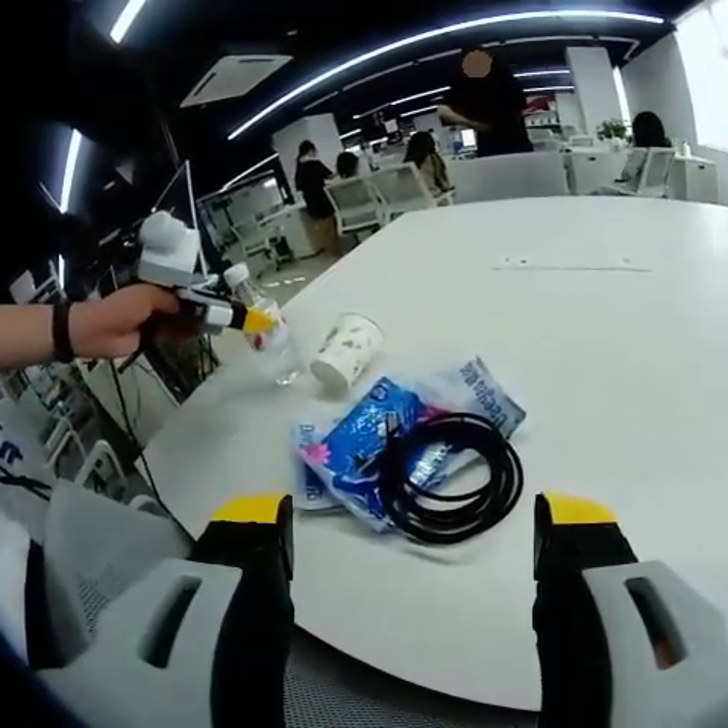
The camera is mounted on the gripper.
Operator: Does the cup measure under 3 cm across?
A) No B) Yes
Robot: A
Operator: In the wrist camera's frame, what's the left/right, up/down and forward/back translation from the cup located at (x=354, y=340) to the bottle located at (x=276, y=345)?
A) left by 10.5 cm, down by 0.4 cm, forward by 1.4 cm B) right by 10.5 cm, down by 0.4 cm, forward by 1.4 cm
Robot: A
